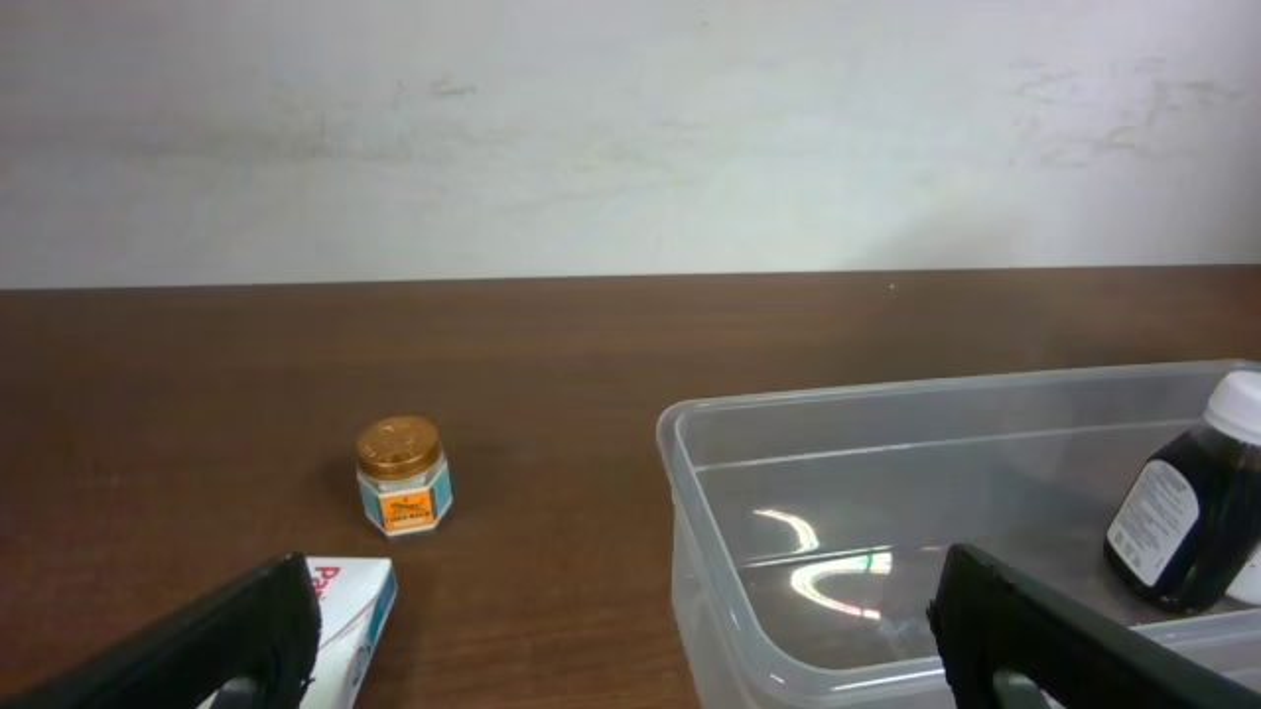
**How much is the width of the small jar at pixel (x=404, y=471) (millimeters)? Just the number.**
42

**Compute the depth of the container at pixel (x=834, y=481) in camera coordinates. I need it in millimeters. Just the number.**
296

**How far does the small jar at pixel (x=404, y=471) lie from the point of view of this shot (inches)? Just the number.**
12

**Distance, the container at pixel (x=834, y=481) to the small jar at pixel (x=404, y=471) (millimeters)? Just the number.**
202

